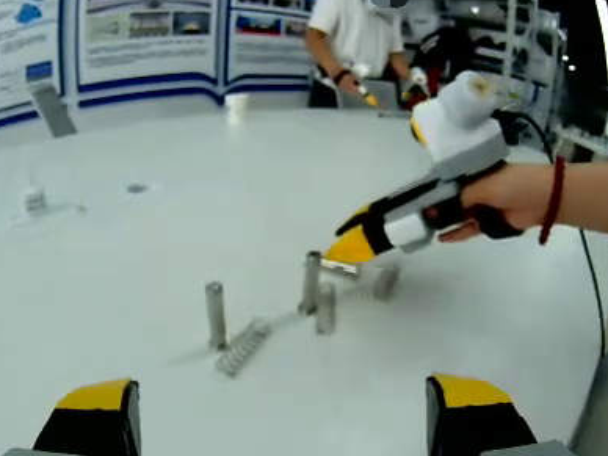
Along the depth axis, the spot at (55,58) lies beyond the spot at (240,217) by 96.0 cm.
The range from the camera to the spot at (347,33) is 134.8 cm.
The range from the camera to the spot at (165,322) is 25.1 cm.
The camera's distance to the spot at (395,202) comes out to 29.6 cm.
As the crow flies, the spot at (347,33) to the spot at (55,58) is 169.3 cm.
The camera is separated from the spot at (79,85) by 157.1 cm.
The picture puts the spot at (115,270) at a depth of 30.1 cm.
